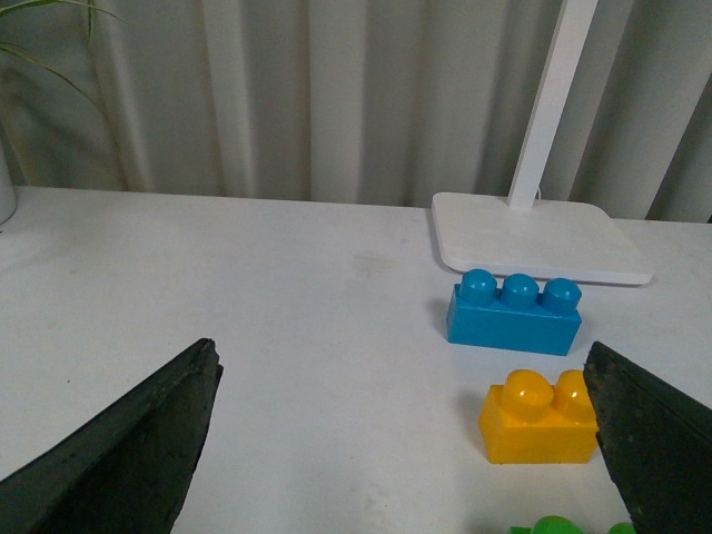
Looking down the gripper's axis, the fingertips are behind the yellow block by 10.1 cm.
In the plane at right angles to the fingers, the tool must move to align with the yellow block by 9.5 cm right and 13.7 cm down.
